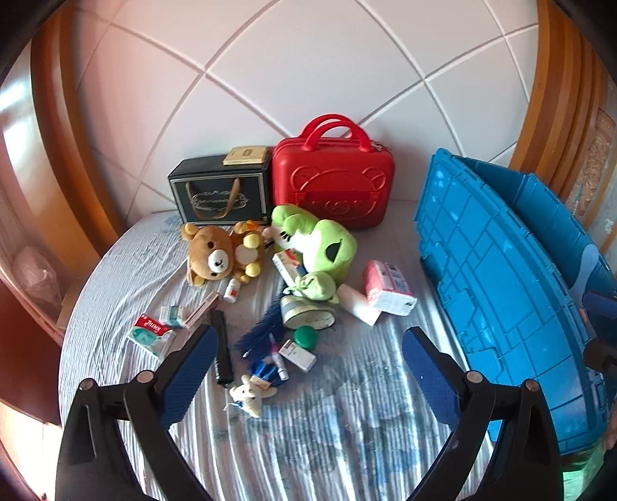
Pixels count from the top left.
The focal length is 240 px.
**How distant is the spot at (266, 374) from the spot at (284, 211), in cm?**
It's about 31.6 cm.

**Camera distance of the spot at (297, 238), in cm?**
It's 49.4 cm away.

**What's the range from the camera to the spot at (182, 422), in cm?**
It's roughly 31.0 cm from the lens.

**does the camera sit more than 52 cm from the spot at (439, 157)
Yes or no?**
no

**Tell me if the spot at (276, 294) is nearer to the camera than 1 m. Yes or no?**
yes

